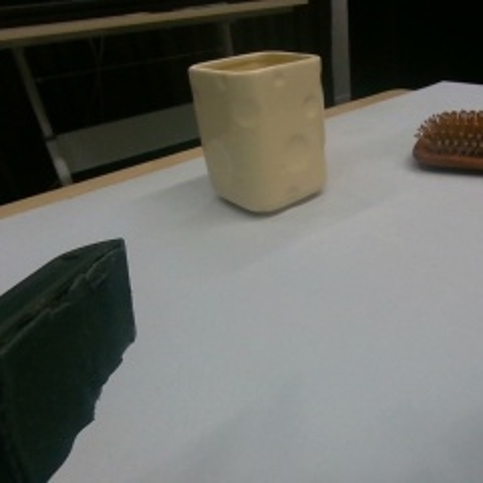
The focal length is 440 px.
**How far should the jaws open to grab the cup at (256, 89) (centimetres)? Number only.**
9.6

